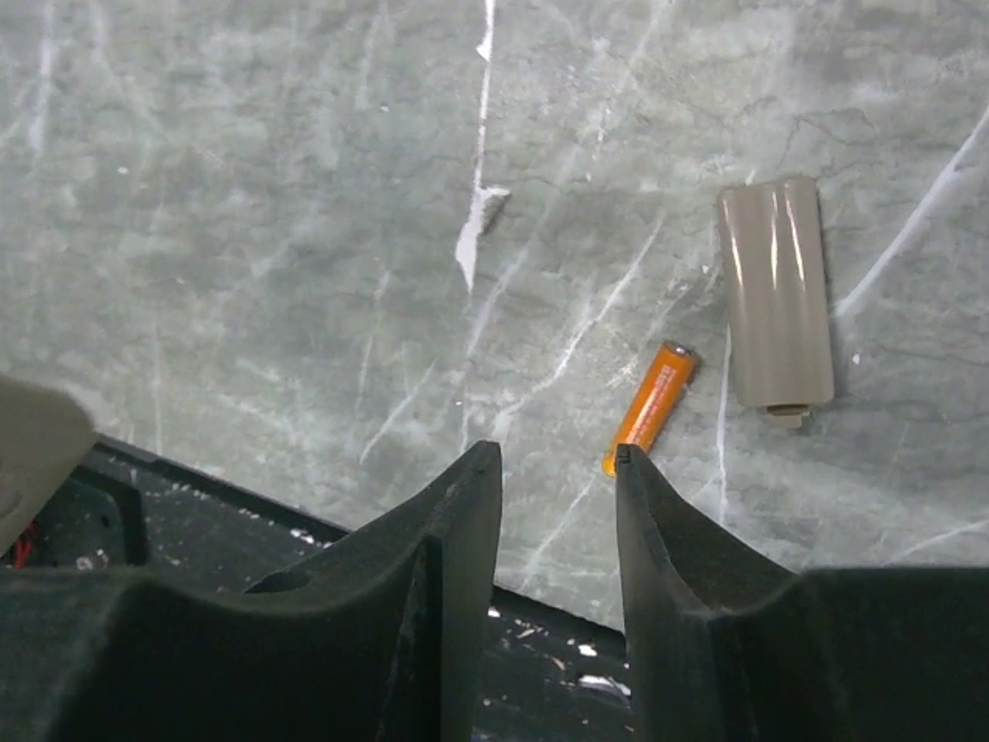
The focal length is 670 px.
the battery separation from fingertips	0.049 m
